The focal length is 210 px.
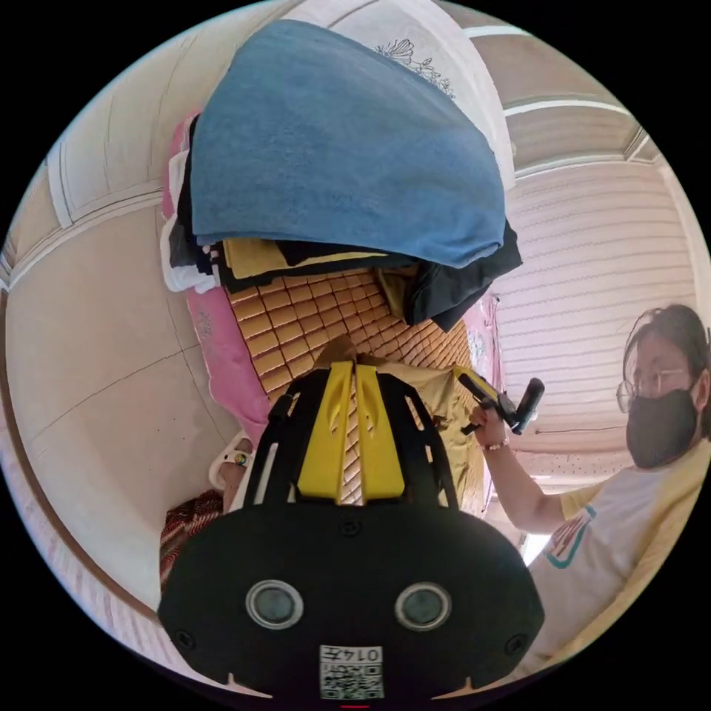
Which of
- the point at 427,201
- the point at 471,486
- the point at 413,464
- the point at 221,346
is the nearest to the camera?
the point at 413,464

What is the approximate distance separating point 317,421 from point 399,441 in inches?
1.32

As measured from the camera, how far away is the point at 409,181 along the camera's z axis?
0.303 ft

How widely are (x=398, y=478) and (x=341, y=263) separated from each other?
20.8 centimetres

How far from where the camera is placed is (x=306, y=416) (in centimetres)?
8.3

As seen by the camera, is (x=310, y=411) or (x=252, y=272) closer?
(x=310, y=411)

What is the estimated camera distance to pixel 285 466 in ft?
0.213

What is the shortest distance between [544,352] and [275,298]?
180.3cm

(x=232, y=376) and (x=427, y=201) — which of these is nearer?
(x=427, y=201)

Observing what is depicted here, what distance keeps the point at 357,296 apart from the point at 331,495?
0.311 metres

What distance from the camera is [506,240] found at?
33.3 centimetres

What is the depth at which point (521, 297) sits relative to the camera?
121.9 centimetres

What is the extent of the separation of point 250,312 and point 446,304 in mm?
336

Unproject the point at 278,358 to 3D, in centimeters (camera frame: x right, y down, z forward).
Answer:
(-9.3, -0.5, 23.6)

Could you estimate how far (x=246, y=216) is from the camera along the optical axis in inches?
3.12

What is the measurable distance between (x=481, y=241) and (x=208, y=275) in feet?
0.851

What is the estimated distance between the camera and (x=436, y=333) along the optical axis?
21.58 inches

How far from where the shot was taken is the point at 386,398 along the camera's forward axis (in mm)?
94

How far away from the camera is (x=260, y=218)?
84 mm

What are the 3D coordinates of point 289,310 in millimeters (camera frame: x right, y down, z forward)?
(-85, -66, 249)

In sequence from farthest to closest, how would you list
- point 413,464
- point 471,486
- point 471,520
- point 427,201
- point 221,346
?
point 471,486
point 221,346
point 427,201
point 413,464
point 471,520

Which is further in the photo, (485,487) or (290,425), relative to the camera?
(485,487)

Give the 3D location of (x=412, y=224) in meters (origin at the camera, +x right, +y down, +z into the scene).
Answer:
(0.037, -0.093, 0.120)
